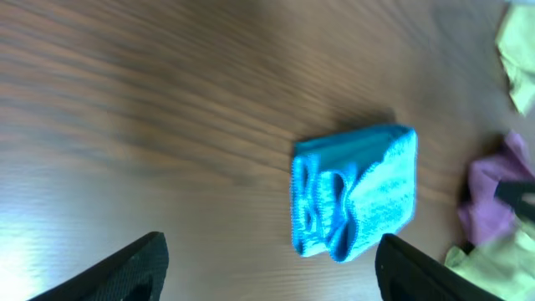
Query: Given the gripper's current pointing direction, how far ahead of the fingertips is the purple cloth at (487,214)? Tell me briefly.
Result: Estimated 23.5 cm.
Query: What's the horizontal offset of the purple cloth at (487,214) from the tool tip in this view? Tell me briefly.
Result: Roughly 31.2 cm to the right.
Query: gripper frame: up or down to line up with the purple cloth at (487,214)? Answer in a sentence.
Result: It's down.
